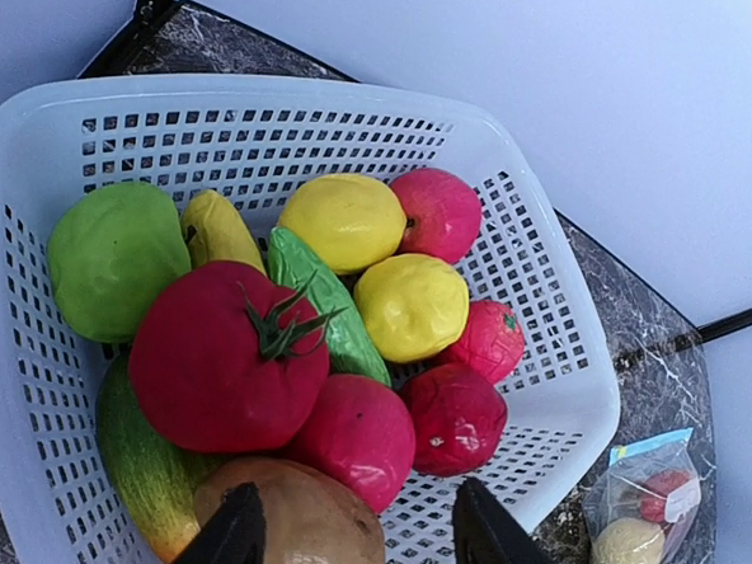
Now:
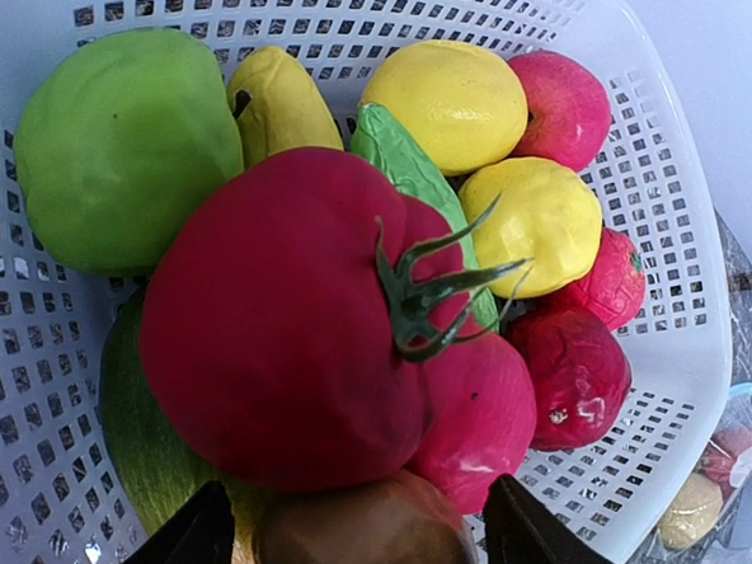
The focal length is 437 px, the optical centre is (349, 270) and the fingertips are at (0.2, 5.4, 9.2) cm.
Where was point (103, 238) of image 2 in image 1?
[106, 314]
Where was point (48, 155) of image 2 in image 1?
[75, 262]
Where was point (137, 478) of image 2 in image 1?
[130, 482]
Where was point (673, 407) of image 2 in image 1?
[564, 437]
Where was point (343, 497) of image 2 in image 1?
[243, 461]
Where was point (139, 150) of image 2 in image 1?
[128, 262]
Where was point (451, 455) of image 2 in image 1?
[346, 456]
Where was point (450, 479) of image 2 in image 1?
[347, 474]
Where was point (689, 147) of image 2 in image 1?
[551, 226]
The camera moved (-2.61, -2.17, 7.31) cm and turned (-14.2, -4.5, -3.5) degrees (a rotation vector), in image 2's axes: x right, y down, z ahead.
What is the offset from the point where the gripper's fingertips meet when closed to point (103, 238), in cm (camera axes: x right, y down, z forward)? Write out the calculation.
In image 1: (106, 314)
Lens distortion: too large to triangulate
Estimated depth ≈ 10.7 cm
Right of the camera ≈ -6.8 cm
Down from the camera ≈ -0.9 cm
From the fingertips = (right, down, depth) − fingertips = (-6.8, -0.9, 10.7) − (0.2, 5.4, 9.2) = (-7.0, -6.3, 1.5) cm
Between the fingers? no
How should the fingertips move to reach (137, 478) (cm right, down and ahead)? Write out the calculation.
In image 1: (130, 482)
Lens distortion: noticeable, but triangulation still works here
With the camera's turn undone = (130, 482) rotated by (14.2, 4.5, 3.5) degrees = (178, 345)
Shift in y = 345 − 478 = -133 px
Pixels from centre = 345 − 270 = 75 px
Depth = (focal length × move down − pixels from centre × move ahead) / shift = (437 × (-2.17) − 75 × 7.31) / (-133) = (-948.29 − 548.25) / (-133) = -1496.54 / (-133) = 11.3 cm
Right of the camera ≈ -6.5 cm
Down from the camera ≈ 6.4 cm
From the fingertips = (right, down, depth) − fingertips = (-6.5, 6.4, 11.3) − (0.2, 5.4, 9.2) = (-6.7, 1.0, 2.1) cm
Between the fingers? no
